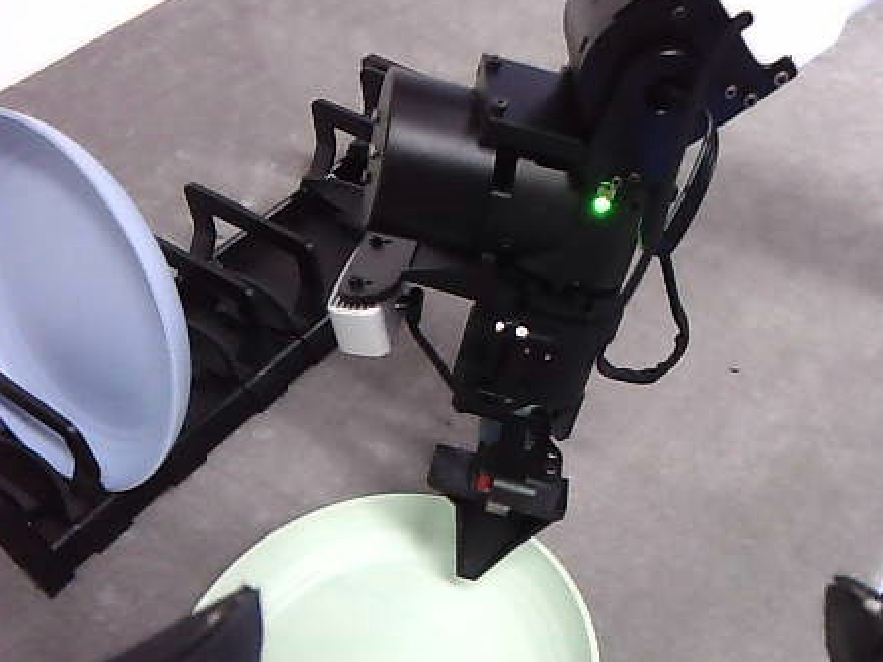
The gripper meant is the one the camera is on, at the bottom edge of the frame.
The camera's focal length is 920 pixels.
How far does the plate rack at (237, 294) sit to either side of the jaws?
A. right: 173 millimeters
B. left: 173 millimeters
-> B. left: 173 millimeters
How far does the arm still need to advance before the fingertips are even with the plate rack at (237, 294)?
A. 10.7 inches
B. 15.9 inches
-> B. 15.9 inches
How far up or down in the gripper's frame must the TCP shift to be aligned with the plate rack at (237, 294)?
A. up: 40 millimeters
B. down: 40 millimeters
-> B. down: 40 millimeters
